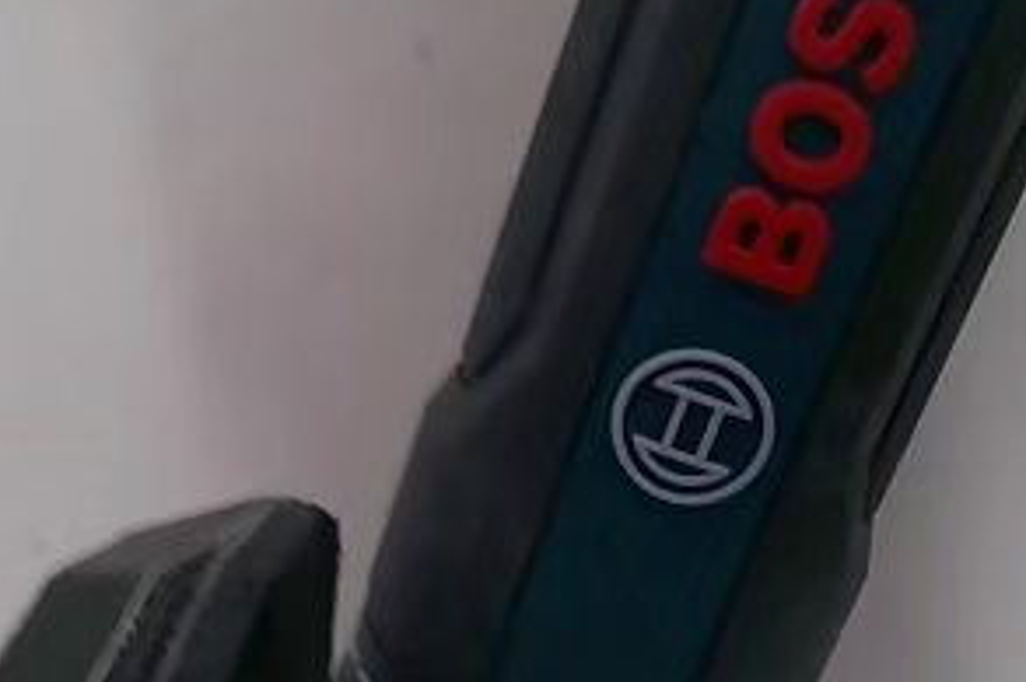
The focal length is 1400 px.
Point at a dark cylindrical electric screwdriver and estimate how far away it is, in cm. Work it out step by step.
Location: (821, 218)
Edge pixels: (515, 195), (931, 388)
Size in the image = sqrt((931 - 515)**2 + (388 - 195)**2) = 459 px
Physical size ~ 3.3 cm
Depth = focal length * physical size / size in the image = 1400 * 3.3 / 459 = 10.1 cm
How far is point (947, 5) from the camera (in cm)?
9.0
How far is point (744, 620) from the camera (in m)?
0.104
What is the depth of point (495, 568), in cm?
9.9
